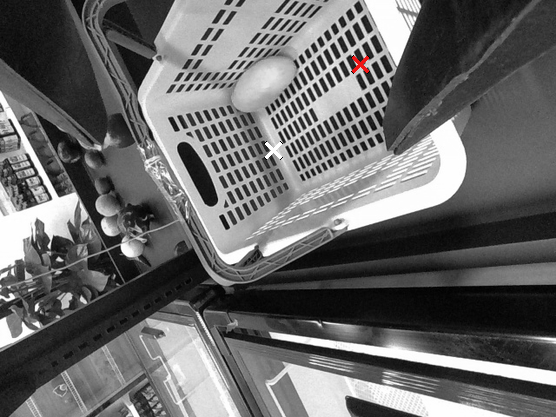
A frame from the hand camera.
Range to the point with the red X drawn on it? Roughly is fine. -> 0.46 metres.
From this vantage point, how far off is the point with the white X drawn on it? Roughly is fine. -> 0.62 metres.
